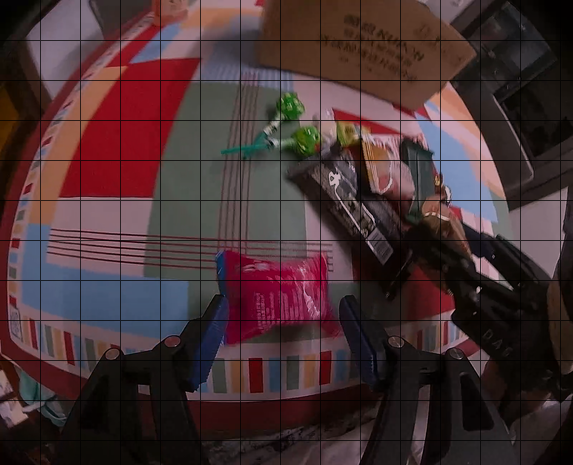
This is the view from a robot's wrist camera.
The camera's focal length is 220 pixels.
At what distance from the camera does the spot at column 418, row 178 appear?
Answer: About 183 mm.
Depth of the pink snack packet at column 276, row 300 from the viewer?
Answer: Maybe 110 mm.
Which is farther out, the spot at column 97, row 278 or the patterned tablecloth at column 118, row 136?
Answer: It would be the patterned tablecloth at column 118, row 136.
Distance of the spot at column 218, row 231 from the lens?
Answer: 141 mm or so.
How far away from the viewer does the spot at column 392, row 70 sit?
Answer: Depth: 172 mm.
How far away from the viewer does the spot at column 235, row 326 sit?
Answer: The depth is 112 mm.
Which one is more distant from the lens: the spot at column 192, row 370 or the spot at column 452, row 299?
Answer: That would be the spot at column 452, row 299.
